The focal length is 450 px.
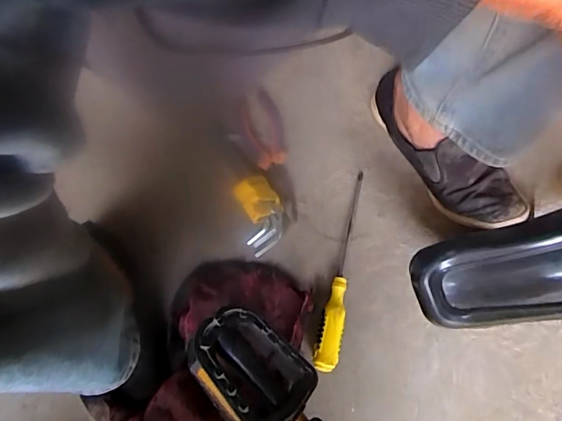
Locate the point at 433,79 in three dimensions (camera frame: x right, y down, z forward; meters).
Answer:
(0.157, -0.136, 0.462)

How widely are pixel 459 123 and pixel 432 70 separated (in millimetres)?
66

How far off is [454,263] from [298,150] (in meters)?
0.36

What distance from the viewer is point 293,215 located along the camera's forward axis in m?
0.58

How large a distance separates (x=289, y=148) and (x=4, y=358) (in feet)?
1.48

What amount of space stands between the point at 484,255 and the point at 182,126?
1.421 ft

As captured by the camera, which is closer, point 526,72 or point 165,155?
point 526,72

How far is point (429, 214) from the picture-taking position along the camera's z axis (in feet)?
1.90

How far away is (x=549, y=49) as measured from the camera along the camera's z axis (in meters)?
0.34

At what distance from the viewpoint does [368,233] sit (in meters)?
0.57

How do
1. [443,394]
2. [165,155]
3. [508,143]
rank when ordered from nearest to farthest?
[508,143] → [443,394] → [165,155]

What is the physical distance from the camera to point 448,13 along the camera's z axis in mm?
151

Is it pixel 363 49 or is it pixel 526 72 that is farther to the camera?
pixel 363 49

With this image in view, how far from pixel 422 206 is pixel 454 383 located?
0.21 metres

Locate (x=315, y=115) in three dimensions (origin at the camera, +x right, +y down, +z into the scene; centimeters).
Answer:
(4.9, -13.5, 63.3)

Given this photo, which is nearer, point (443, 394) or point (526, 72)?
point (526, 72)

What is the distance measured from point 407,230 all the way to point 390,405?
8.26 inches

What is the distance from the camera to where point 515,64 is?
0.37 metres

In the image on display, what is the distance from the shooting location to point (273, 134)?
0.62 metres

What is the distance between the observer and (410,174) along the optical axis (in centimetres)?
59.8

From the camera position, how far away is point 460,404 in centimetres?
50.4

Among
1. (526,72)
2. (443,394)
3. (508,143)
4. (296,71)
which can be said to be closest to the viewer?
(526,72)

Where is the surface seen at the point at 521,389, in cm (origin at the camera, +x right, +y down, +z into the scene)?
(27.2, 20.3, 50.6)
